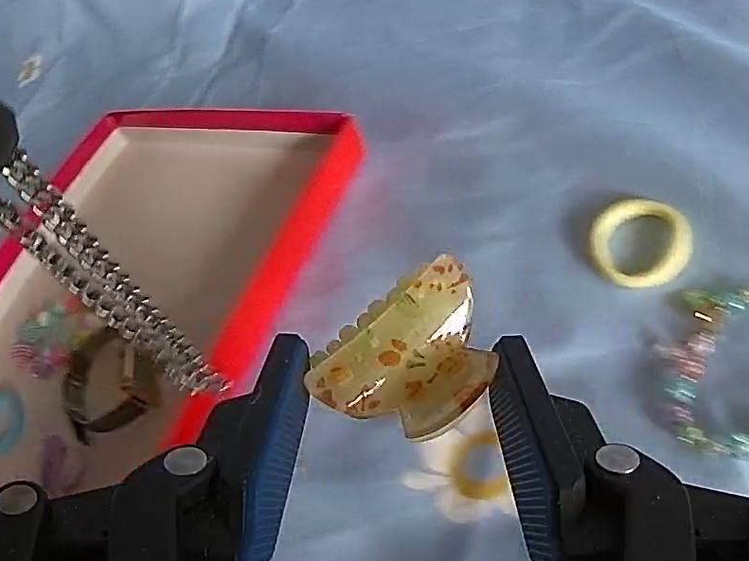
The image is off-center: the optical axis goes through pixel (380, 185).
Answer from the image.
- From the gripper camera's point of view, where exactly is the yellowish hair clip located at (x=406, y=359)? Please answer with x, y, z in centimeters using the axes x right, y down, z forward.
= [0.2, 3.3, 11.7]
